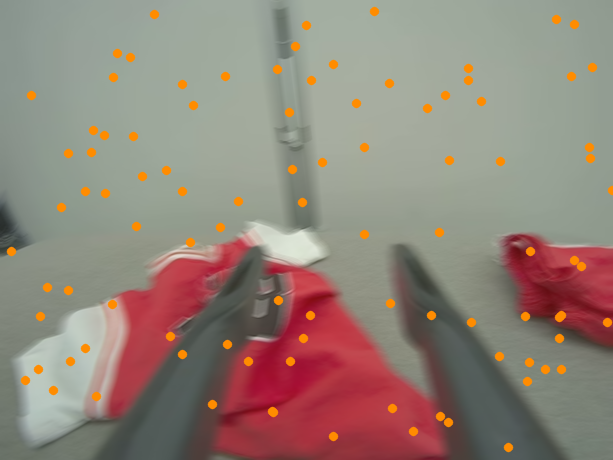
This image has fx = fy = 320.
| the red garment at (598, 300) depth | 0.254 meters |
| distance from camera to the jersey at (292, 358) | 0.232 meters |
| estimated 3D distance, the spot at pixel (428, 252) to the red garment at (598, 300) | 0.197 meters |
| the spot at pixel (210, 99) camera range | 0.756 meters |
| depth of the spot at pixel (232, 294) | 0.085 meters |
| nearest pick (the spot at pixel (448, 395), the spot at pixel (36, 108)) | the spot at pixel (448, 395) |
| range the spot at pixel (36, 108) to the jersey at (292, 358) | 1.049 meters |
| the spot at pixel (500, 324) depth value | 0.295 meters |
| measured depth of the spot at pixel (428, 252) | 0.432 meters |
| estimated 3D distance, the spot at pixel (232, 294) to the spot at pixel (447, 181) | 0.750 meters |
